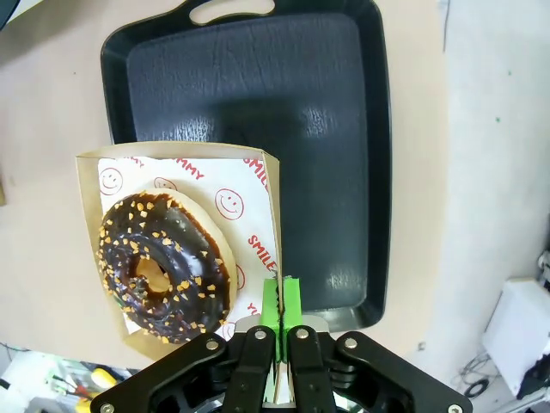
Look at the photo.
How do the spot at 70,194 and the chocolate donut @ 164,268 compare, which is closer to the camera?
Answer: chocolate donut @ 164,268
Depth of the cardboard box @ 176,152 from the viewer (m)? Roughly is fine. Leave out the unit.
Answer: 0.14
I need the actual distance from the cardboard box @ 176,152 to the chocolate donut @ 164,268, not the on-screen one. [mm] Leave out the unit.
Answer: 55
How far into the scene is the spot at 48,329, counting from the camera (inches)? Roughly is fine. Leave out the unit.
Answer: 18
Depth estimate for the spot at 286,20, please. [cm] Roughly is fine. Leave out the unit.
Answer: 27
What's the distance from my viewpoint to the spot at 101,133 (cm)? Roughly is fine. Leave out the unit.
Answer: 32
